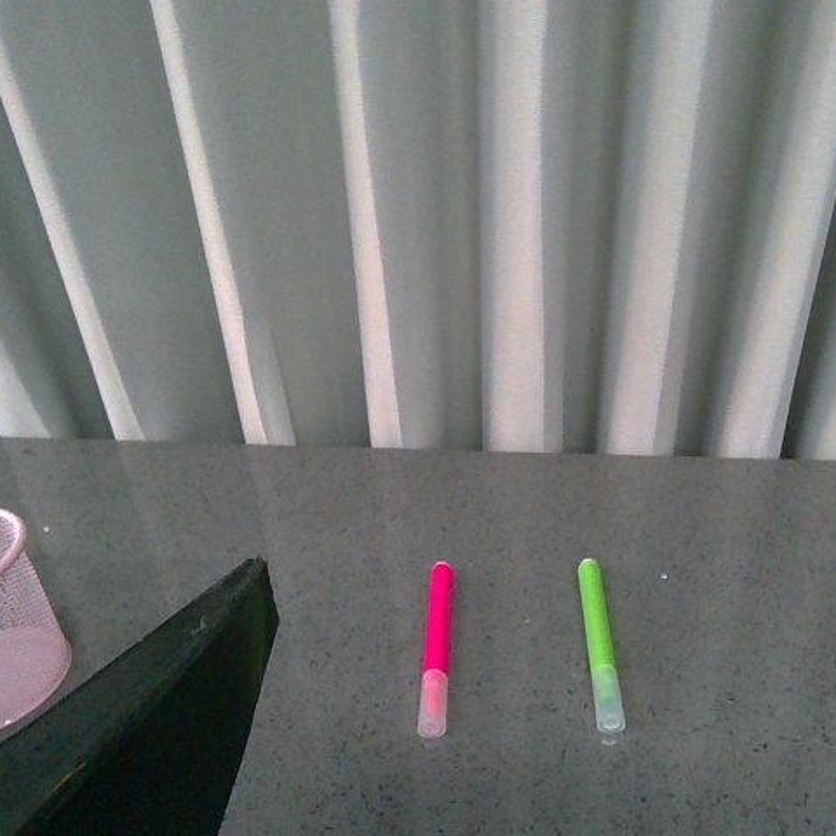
Only counting the approach direction, the pink pen is forward of the fingertip plane by 24 centimeters.
The left/right gap between the gripper fingers and the pink pen measures 4 centimeters to the left.
